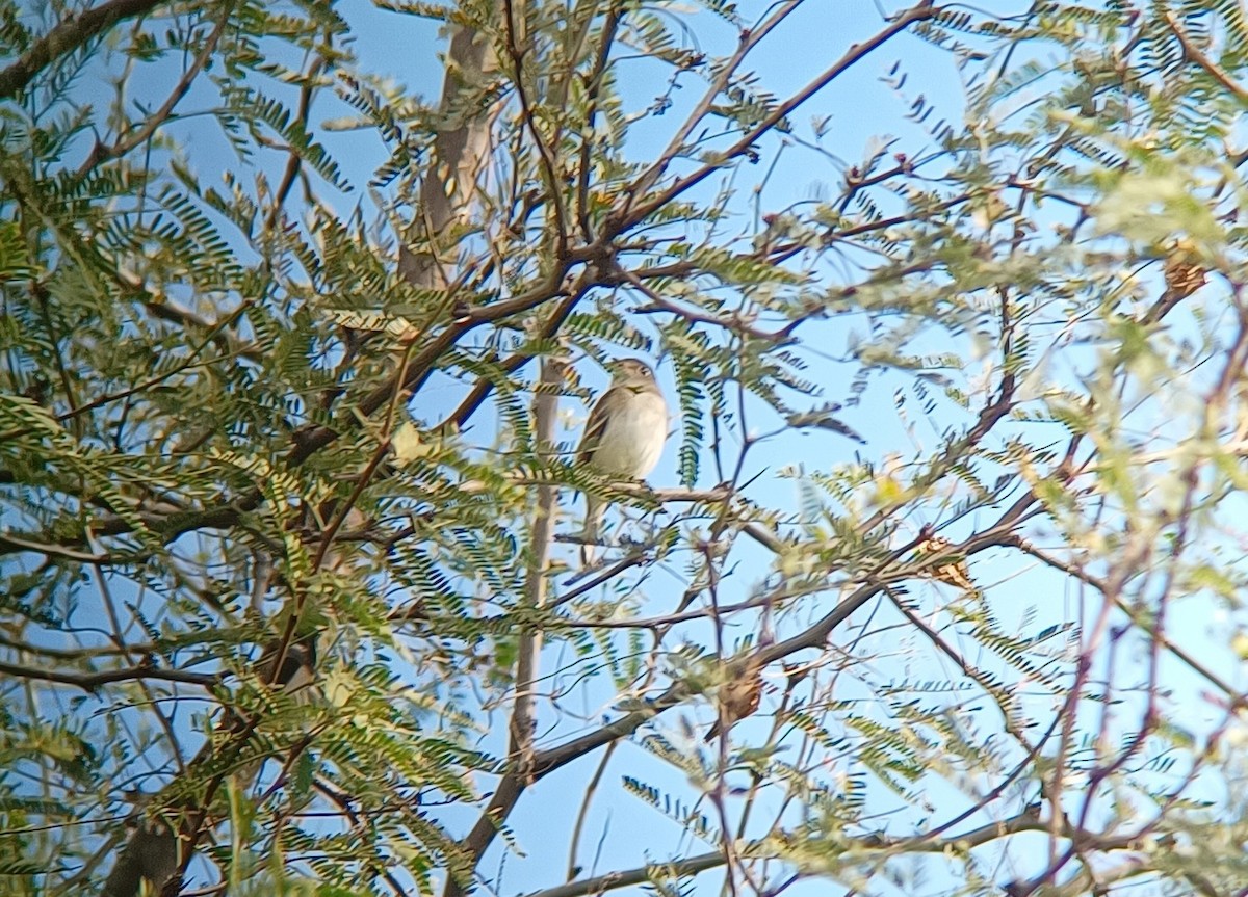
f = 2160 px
The range from the camera to the small bird @ (622, 436) is 4.2 feet.
